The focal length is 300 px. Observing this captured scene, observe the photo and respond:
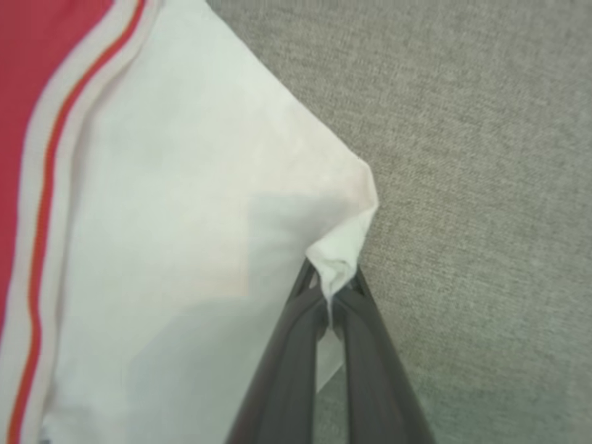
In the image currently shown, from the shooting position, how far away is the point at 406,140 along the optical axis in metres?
0.094

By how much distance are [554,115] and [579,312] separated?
6.5 centimetres

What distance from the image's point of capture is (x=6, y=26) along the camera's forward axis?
9.5 centimetres

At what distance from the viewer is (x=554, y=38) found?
9.2cm

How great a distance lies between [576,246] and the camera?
0.090 m

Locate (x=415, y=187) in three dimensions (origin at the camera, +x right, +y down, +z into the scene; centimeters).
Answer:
(3.8, -1.1, 9.4)

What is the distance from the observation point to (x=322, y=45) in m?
0.097

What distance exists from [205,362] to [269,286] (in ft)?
0.103

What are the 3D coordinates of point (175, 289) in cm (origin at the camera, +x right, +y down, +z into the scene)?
(-3.7, 2.1, 9.7)

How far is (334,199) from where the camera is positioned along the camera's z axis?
0.092 meters

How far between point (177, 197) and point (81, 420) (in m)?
0.077

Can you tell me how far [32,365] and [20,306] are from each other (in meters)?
0.019

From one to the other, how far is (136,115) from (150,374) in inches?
3.18

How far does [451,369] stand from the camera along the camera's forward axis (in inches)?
3.67

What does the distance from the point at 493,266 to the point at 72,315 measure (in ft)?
0.438

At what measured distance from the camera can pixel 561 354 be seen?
9.1 centimetres

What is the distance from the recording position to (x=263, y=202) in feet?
0.306

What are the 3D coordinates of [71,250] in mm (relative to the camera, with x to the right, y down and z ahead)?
(-69, 9, 97)
